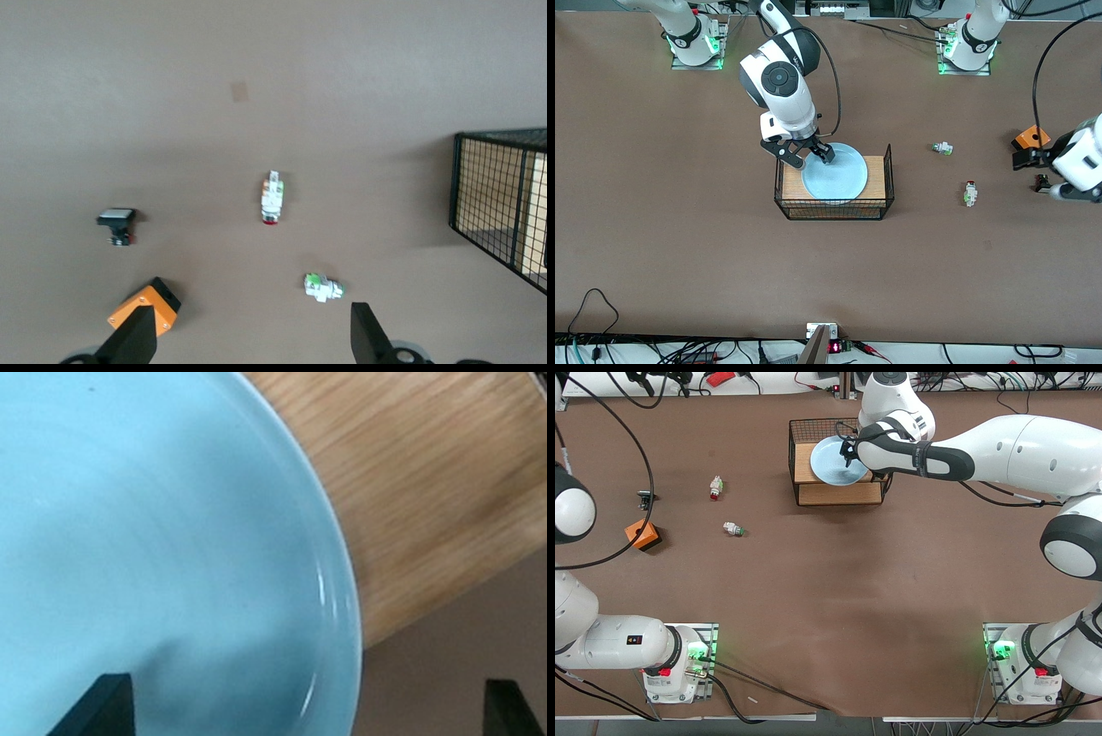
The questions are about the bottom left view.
wrist camera: gripper needs up or down to point at the plate @ (x=42, y=546)? For the jaws to point directly at the plate @ (x=42, y=546), the camera frame direction is up.
If we only count the gripper's forward direction, how far is the plate @ (x=42, y=546) from the fingertips, in m? The remaining forward travel before the fingers are even with the plate @ (x=42, y=546) is 0.014m.
The plate @ (x=42, y=546), left or right of the fingertips, and how much, in m? Lining my fingers up with the plate @ (x=42, y=546) takes a sideways move of 0.075m left.
